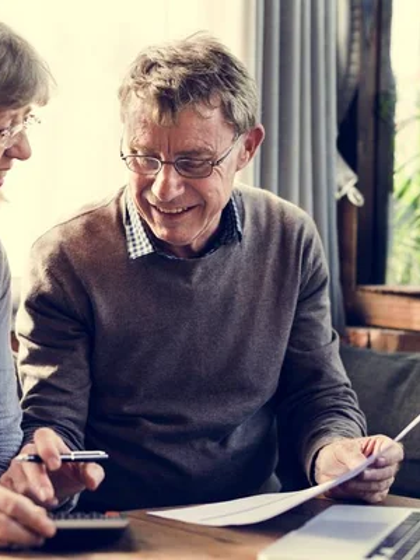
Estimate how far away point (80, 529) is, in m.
1.20
